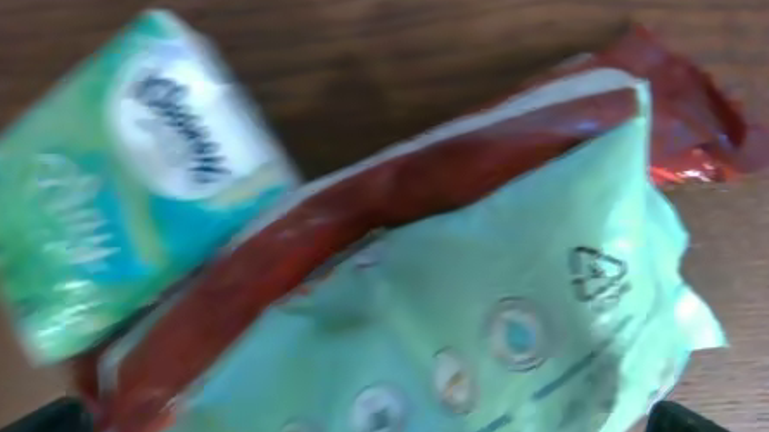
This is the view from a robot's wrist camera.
Were the green tissue pack moved across to the gripper's other side, would it appear left of the gripper in the image?
A: no B: yes
A
If a sheet slid horizontally across the camera's lens and covered the pale green pouch before the red wrapper, which side did it come in from, left or right?
A: left B: right
B
Which direction, as seen by the camera, would carry the green tissue pack away from the red wrapper rather than toward it: right or left?
A: left B: right
A
